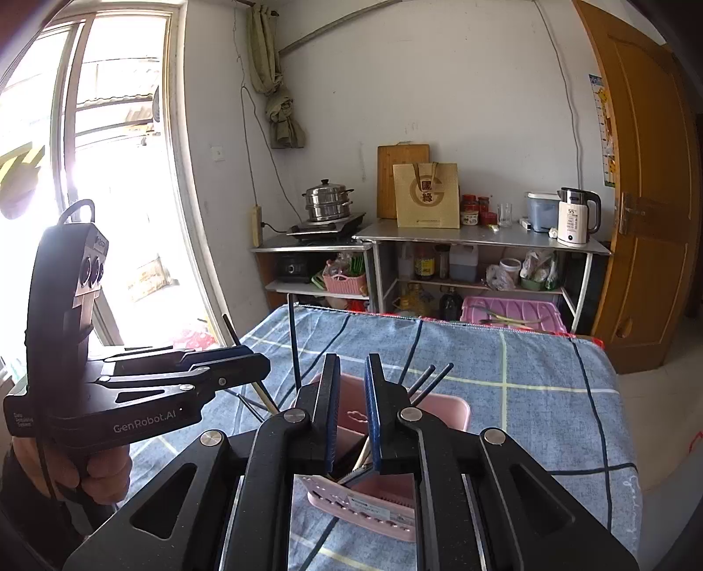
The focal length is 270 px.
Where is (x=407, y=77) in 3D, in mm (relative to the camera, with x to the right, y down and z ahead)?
(326, -1234, 1145)

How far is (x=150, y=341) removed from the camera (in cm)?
198.2

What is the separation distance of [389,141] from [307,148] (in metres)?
0.554

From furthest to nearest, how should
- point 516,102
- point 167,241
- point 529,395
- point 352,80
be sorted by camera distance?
point 167,241 → point 352,80 → point 516,102 → point 529,395

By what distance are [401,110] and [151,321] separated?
3.004 meters

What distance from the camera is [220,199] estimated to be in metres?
1.250

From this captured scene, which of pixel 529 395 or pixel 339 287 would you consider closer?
pixel 529 395

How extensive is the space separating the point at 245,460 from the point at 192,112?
152.2 cm

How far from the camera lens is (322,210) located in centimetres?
137.7

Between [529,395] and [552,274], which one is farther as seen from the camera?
[552,274]

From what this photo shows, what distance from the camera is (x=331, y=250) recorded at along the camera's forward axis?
49.31 inches

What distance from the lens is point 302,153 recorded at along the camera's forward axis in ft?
5.262

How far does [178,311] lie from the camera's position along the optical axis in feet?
8.136

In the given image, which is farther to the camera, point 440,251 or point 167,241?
point 167,241

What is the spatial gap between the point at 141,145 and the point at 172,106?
215.5cm

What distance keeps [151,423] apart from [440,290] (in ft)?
5.251

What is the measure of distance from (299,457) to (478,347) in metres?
0.452

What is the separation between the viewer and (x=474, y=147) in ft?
3.890

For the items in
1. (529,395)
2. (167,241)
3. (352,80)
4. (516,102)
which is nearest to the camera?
(529,395)

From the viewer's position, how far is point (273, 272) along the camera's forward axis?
1634mm

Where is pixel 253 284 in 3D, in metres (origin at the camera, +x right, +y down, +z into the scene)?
(-0.571, -0.060, 1.535)

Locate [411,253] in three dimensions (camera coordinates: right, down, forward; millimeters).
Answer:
(345, -229, 1465)

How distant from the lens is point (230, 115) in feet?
3.791
